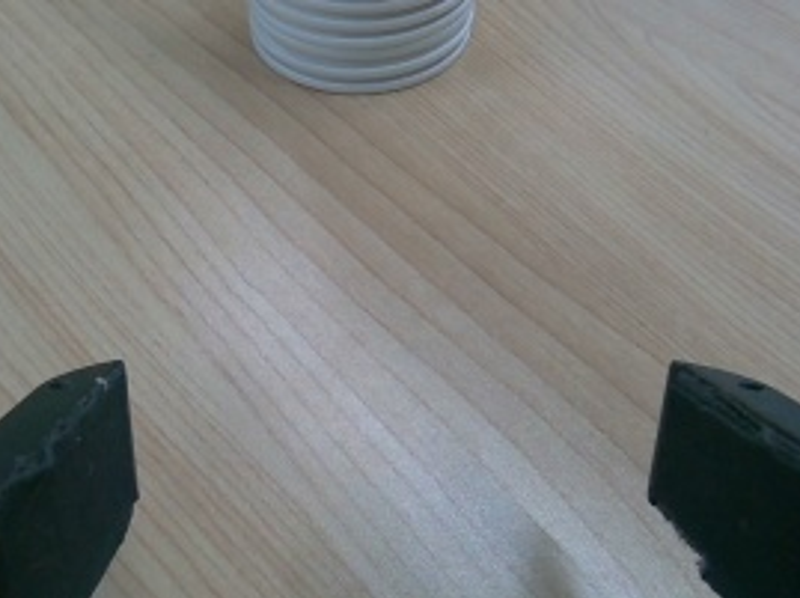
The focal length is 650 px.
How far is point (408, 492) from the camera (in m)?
0.135
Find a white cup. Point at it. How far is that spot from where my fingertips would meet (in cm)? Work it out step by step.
Where the fingertips would meet: at (386, 394), depth ≈ 11.2 cm
White cup: at (346, 46), depth ≈ 18.3 cm
Ahead = object depth − fingertip depth = 18.3 − 11.2 = 7.1 cm
Right of the fingertips ≈ -0.6 cm
Down from the fingertips ≈ -9.5 cm
Straight-line distance = √(ahead² + right² + down²) = √(7.1² + (-0.6)² + (-9.5)²) = 11.9 cm
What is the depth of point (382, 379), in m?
0.149
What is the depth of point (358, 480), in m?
0.137
